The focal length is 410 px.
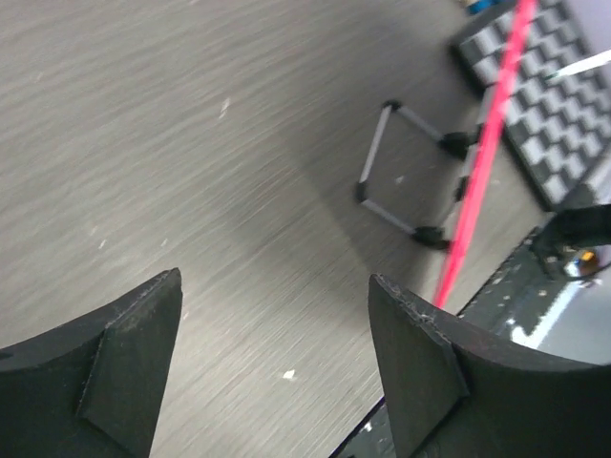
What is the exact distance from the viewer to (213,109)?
1.429ft

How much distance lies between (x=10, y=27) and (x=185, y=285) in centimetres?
28.3

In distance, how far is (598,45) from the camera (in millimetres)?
777

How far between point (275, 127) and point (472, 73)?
0.335 m

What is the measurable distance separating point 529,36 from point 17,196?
2.494 ft

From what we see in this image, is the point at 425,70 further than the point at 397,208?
Yes

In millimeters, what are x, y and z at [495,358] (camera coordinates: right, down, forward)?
(33, 23, 73)

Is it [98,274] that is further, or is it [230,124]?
[230,124]

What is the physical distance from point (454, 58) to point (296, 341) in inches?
18.81

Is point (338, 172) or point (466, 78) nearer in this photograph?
point (338, 172)

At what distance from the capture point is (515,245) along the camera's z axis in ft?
2.076

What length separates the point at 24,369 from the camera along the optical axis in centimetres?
5.7

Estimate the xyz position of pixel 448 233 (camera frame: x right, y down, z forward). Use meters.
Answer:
(0.192, 0.006, 0.571)

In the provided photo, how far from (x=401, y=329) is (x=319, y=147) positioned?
40.1cm

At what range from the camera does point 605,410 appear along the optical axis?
47 mm

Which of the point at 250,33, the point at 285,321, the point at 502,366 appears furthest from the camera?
the point at 250,33

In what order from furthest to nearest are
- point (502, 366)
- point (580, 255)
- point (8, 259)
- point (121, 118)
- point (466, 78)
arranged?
point (580, 255), point (466, 78), point (121, 118), point (8, 259), point (502, 366)

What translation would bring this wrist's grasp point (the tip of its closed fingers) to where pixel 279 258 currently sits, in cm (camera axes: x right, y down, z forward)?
(-1.7, 1.3, 29.9)

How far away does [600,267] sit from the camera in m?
0.709

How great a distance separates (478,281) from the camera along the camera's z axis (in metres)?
0.586

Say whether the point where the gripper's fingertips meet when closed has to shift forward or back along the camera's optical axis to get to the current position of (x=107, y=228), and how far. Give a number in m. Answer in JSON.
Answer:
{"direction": "forward", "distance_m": 0.221}

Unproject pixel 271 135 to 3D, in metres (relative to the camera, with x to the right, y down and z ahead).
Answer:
(-0.039, -0.106, 0.464)

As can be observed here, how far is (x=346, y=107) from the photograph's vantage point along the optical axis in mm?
519

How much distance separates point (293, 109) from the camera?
0.482 metres

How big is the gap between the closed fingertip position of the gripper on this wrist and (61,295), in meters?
0.283

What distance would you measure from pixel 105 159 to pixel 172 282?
0.967 ft

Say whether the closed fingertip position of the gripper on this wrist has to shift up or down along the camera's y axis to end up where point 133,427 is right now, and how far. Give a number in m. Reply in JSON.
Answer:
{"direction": "down", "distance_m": 0.030}
